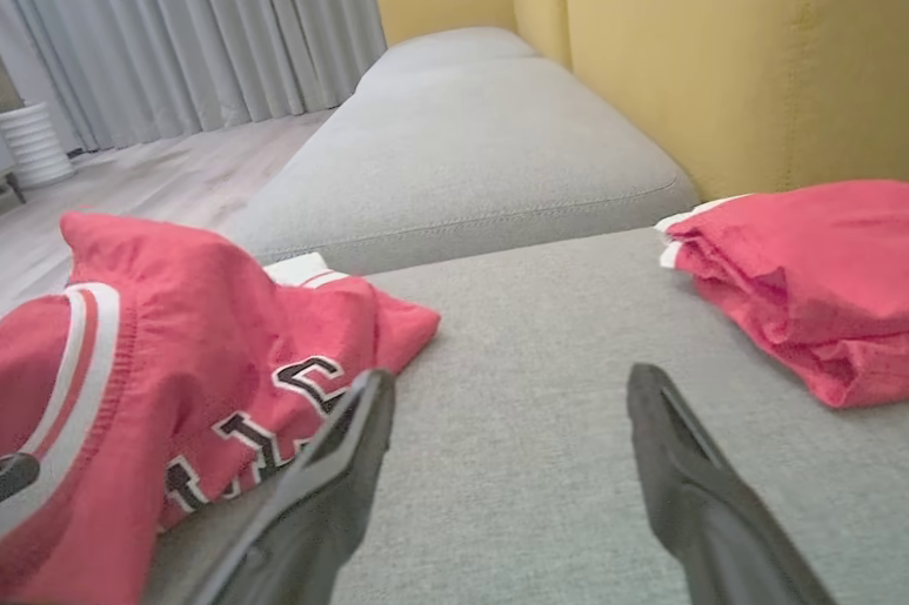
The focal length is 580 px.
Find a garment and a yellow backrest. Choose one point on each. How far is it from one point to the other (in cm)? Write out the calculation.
Garment: at (159, 376), depth ≈ 19.5 cm
Yellow backrest: at (834, 18), depth ≈ 47.1 cm
Gap in the image plane ≈ 47.9 cm
Depth gap = 47.1 - 19.5 = 27.6 cm
Straight-line distance = √(gap in the image plane² + depth gap²) = √(47.9² + 27.6²) = 55.3 cm
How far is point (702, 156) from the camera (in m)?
0.66
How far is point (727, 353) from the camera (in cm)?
26.8
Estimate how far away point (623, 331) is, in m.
0.29
